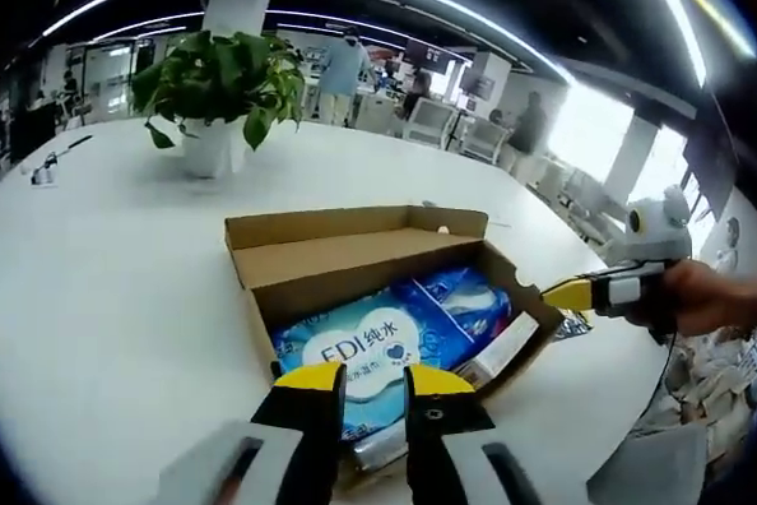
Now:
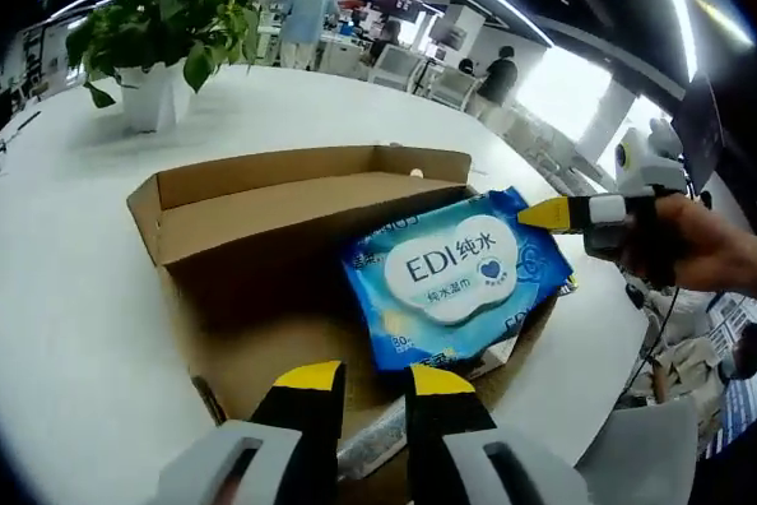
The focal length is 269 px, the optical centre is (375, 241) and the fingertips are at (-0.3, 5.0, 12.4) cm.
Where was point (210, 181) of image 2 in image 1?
[272, 230]
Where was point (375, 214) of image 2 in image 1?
[408, 265]
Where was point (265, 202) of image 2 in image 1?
[318, 250]
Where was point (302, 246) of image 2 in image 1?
[352, 286]
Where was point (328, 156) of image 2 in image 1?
[369, 214]
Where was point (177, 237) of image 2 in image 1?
[253, 271]
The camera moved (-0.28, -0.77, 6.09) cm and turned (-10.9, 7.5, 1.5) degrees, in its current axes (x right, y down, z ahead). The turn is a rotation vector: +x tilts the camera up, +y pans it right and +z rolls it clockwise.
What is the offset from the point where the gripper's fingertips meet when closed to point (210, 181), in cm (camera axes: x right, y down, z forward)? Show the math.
Same point in image 1: (272, 230)
Lens distortion: too large to triangulate
Depth ≈ 23.6 cm
Right of the camera ≈ -17.1 cm
Down from the camera ≈ -6.2 cm
From the fingertips = (right, down, depth) - fingertips = (-17.1, -6.2, 23.6) - (-0.3, 5.0, 12.4) = (-16.8, -11.2, 11.2) cm
Between the fingers? no
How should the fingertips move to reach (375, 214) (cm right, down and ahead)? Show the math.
Same point in image 1: (408, 265)
Lens distortion: small
Without the rotation = (408, 265) rotated by (10.9, -7.5, -1.5) degrees = (372, 213)
Disparity in x = 372 - 375 = -3 px, too small to triangulate
Depth ≈ 21.0 cm
Right of the camera = (x - centre x) · depth / focal length = (375 - 375) · 21.0 / 269 = 0.0 cm
Down from the camera = (y - centre y) · depth / focal length = (214 - 241) · 21.0 / 269 = -2.1 cm
From the fingertips = (right, down, depth) - fingertips = (0.0, -2.1, 21.0) - (-0.3, 5.0, 12.4) = (0.3, -7.1, 8.6) cm
Between the fingers? no
